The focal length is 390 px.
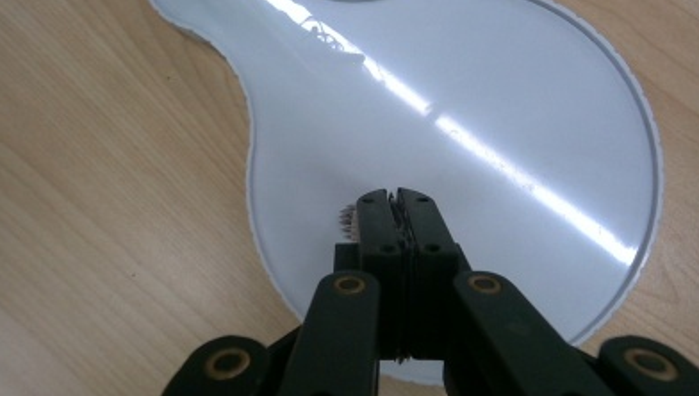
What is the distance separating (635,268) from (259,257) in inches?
6.35

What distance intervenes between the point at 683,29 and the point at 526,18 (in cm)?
6.2

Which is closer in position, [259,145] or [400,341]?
[400,341]

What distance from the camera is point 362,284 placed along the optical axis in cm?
7.4

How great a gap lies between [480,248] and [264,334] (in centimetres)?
11.0

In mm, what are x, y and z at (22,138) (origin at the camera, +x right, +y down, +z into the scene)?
(-172, -31, 207)

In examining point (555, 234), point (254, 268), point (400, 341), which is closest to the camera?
point (400, 341)

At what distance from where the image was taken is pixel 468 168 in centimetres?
16.4

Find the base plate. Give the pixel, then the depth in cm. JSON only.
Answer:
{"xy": [480, 93], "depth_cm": 16.3}

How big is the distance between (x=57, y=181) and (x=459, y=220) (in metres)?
0.204

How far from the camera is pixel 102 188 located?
200mm

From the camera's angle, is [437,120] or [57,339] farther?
[57,339]

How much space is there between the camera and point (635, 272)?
14.9 centimetres

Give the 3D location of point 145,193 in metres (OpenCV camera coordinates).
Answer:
(-0.102, -0.002, 0.196)

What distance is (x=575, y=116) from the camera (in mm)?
157

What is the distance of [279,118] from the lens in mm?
174

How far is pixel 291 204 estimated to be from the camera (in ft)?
0.570

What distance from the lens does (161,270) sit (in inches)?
7.76
